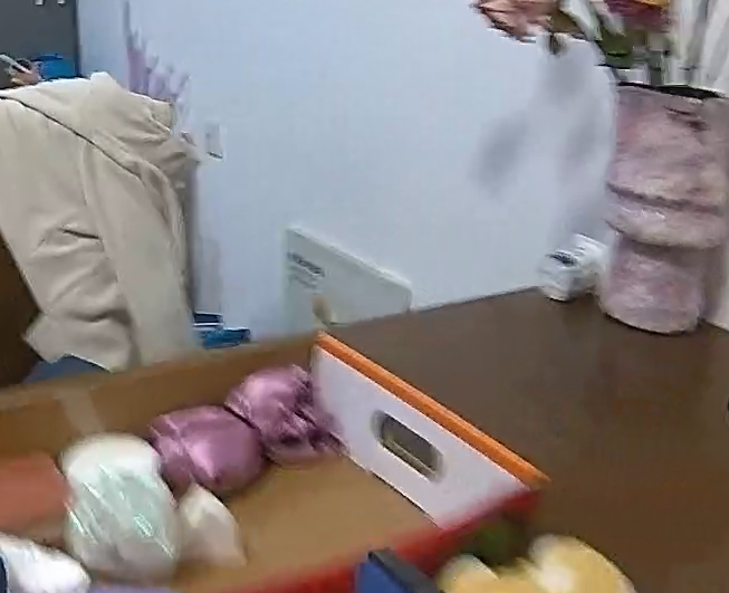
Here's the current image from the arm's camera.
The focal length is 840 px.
Input: Estimate the extra distance from the camera to the spot at pixel (95, 16) compared with the spot at pixel (408, 168). Give it in cm. Tell me briefly.
Output: About 133 cm further away.
Input: Compare the depth of the spot at pixel (636, 390) and the spot at pixel (307, 166). Which is farther? Tell me briefly.
Output: Probably the spot at pixel (307, 166).
Input: Please determine how far apart the spot at pixel (353, 283) and the spot at pixel (197, 69) are. Give it in cm. Tell me briefly.
Output: Estimated: 82 cm.
